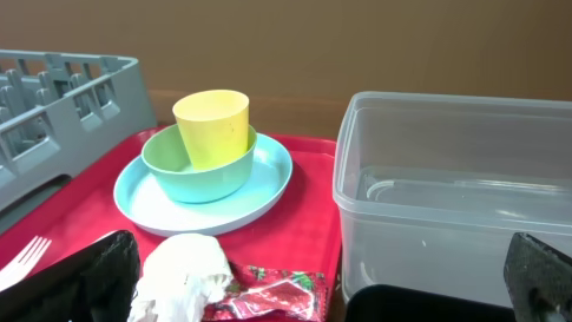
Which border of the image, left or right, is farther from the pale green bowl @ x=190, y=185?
right
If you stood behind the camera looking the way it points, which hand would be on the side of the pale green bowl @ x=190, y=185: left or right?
left
